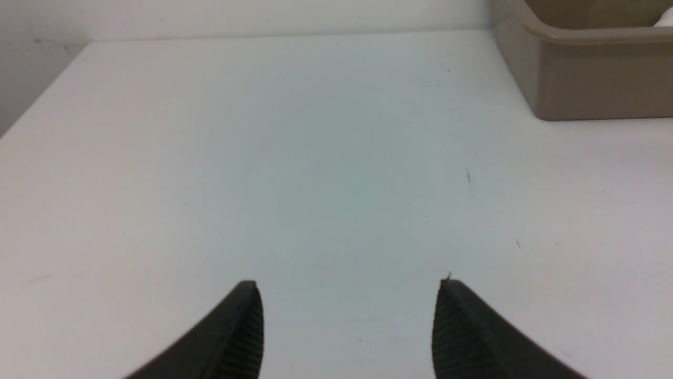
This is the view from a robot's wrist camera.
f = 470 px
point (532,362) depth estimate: 3.1 in.
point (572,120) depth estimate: 16.4 in.
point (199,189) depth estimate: 14.3 in.
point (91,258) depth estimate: 12.4 in.
